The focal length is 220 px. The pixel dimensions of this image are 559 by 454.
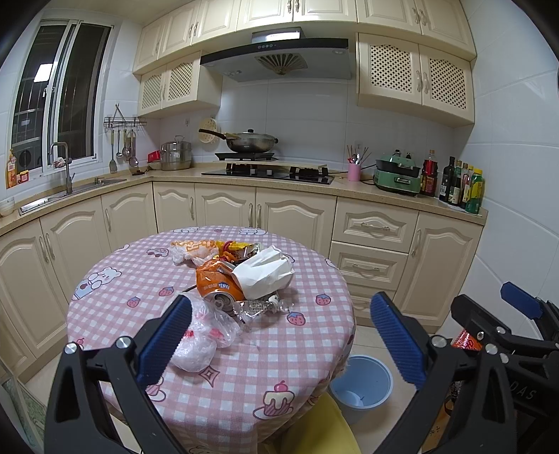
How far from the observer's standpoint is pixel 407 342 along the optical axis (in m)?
0.07

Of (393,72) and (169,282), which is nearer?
(169,282)

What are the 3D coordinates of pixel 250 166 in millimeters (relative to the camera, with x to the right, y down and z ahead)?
(-167, -353, 1244)

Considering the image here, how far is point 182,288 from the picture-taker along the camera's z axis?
35.9 centimetres

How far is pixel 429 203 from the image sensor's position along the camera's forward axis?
0.89 m

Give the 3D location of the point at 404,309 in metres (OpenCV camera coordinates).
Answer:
(0.718, 0.466, 1.037)

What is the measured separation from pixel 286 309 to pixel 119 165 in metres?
1.97

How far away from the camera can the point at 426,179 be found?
3.575 ft

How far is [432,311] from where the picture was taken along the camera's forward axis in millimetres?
982

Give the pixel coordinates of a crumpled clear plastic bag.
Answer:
[204, 337]

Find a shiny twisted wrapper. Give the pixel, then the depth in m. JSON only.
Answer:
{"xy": [261, 307], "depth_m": 0.287}

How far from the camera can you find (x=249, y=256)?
0.43m

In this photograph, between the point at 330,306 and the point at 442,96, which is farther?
the point at 442,96

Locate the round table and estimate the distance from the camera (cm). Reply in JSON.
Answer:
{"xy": [243, 373], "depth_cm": 21.1}

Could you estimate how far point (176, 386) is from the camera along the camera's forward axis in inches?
6.95

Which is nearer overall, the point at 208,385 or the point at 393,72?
the point at 208,385

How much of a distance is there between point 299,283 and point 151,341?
13.64 inches

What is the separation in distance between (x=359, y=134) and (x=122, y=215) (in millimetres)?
1657

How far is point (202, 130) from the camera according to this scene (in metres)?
1.14

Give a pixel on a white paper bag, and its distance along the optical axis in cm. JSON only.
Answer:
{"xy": [264, 275], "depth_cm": 31.9}

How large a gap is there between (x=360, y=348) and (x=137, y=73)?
9.156 feet

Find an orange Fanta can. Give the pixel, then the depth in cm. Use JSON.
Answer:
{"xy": [216, 284], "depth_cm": 29.1}
